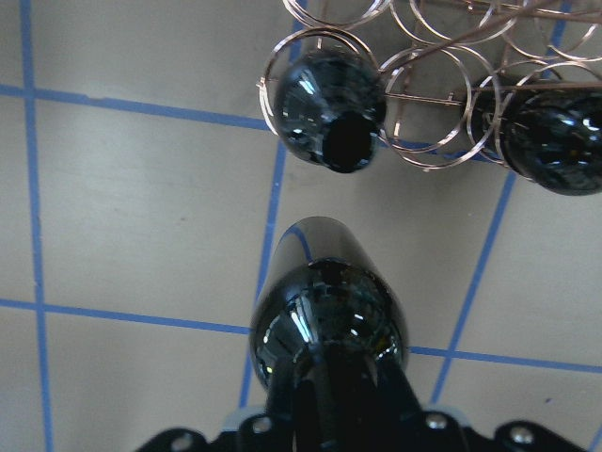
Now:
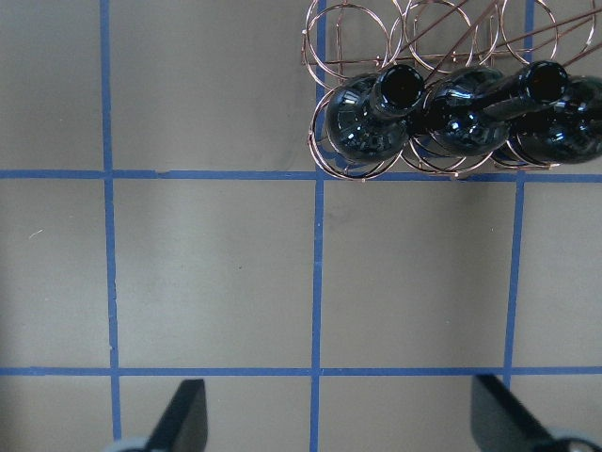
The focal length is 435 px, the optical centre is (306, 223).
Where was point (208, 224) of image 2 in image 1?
[148, 166]
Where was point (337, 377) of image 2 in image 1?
hidden
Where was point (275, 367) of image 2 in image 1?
[213, 323]
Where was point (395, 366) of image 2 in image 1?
hidden
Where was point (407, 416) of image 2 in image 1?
hidden
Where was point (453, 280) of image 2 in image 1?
[415, 261]
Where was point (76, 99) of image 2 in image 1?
out of view
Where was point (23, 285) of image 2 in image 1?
out of view
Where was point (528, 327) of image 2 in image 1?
[481, 316]
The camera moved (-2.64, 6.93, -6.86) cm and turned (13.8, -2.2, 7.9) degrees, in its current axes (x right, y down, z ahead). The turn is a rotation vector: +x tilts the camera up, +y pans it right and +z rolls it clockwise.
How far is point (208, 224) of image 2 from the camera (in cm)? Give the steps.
In image 1: (148, 166)
Lens distortion: small
Without the rotation = (148, 166) rotated by (-13.8, 2.2, -7.9) degrees = (167, 292)
Shift in y = 292 - 224 = 68 px
Pixels from centre = 292 - 223 = 69 px
Depth = (focal length × move down - pixels from centre × move ahead) / shift = (435 × 6.93 - 69 × (-6.86)) / 68 = (3014.55 - (-473.34)) / 68 = 3487.89 / 68 = 51.3 cm
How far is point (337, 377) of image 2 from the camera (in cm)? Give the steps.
In image 1: hidden, so can't triangulate
Estimated depth ≈ 53.8 cm
